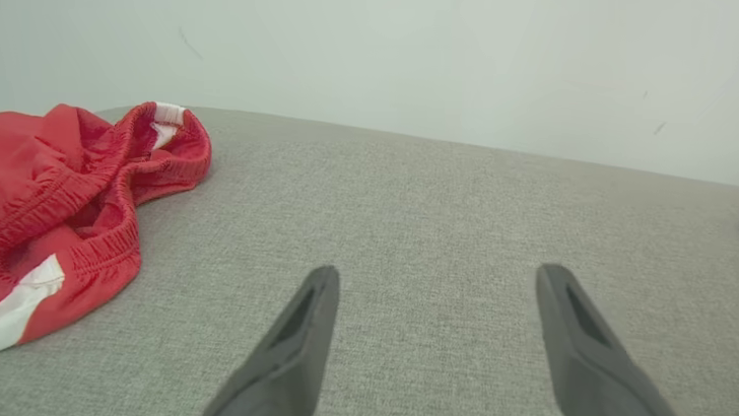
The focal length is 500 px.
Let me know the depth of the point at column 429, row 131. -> 64.8 cm
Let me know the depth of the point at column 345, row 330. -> 23.5 cm
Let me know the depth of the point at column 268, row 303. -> 25.0 cm
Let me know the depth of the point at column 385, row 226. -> 31.2 cm
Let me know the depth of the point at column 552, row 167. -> 41.7 cm
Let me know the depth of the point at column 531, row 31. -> 58.2 cm
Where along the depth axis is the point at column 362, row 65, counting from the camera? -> 63.1 cm
